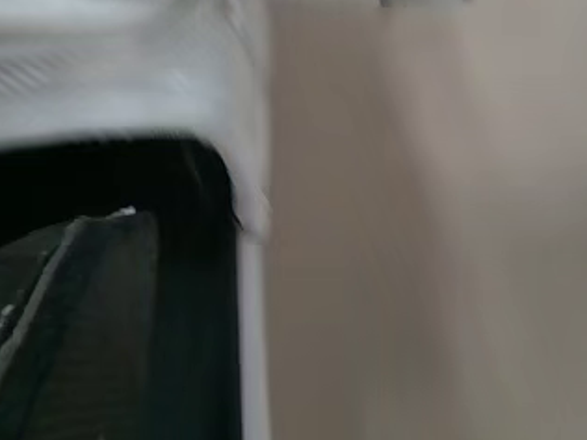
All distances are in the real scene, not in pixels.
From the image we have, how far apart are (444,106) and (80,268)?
128 millimetres

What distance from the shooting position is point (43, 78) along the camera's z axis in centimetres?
12.2

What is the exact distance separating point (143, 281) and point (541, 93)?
132 millimetres

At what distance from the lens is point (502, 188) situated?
17.0 cm

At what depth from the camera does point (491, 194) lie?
169 mm

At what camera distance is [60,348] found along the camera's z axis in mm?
68

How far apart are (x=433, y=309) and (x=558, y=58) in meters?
0.09

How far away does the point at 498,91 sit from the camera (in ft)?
0.61

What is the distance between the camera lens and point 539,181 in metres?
0.17

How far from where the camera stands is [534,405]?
13.9 cm

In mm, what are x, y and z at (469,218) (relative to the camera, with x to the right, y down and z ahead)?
(40, -1, 165)

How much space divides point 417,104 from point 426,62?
0.02 metres

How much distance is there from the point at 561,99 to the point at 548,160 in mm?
22

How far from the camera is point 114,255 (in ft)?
0.27

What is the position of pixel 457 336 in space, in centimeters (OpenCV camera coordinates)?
(3.3, 2.3, 14.9)

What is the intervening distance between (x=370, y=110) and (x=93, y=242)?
0.376ft

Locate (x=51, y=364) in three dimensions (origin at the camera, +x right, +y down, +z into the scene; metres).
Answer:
(-0.021, 0.012, 0.066)

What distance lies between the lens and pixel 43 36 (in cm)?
11.8
